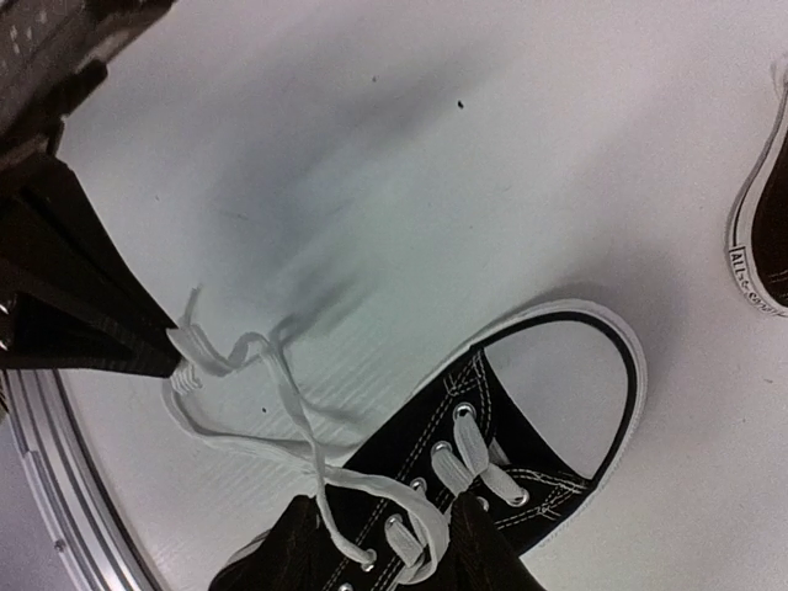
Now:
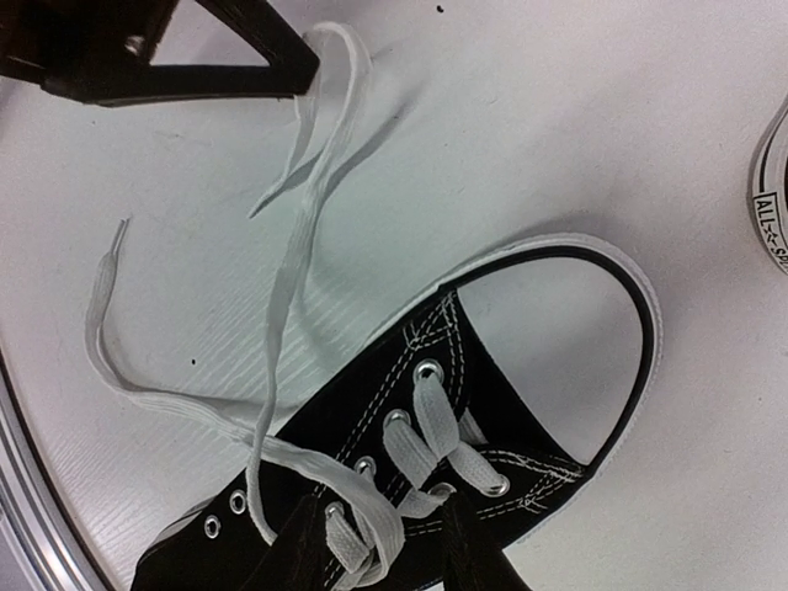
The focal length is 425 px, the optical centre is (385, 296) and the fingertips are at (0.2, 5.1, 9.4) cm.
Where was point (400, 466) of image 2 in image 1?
[445, 483]
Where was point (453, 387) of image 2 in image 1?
[483, 422]
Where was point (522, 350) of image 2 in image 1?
[535, 392]
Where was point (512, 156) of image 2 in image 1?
[525, 233]
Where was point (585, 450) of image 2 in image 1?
[587, 466]
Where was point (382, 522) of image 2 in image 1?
[433, 525]
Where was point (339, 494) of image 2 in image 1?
[400, 505]
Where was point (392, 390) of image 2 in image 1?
[437, 427]
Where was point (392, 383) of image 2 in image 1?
[436, 421]
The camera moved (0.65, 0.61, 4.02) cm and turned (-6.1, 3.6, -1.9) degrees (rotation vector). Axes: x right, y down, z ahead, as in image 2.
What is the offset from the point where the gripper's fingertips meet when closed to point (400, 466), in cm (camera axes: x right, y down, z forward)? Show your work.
Same point in image 1: (445, 483)
Lens distortion: too large to triangulate
Depth ≈ 10.8 cm
Right of the camera ≈ 0.4 cm
Down from the camera ≈ 4.6 cm
From the fingertips = (right, down, depth) − fingertips = (0.4, 4.6, 10.8) − (0.2, 5.1, 9.4) = (0.2, -0.5, 1.4) cm
Would the fingertips close on that exact spot? no
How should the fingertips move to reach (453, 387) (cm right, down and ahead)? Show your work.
Same point in image 1: (483, 422)
Lens distortion: too large to triangulate
Depth ≈ 11.5 cm
Right of the camera = (x − centre x) × depth / focal length = (453 − 385) × 11.5 / 425 = 1.8 cm
Down from the camera = (y − centre y) × depth / focal length = (387 − 296) × 11.5 / 425 = 2.5 cm
From the fingertips = (right, down, depth) − fingertips = (1.8, 2.5, 11.5) − (0.2, 5.1, 9.4) = (1.6, -2.6, 2.1) cm
Would the fingertips close on that exact spot? no
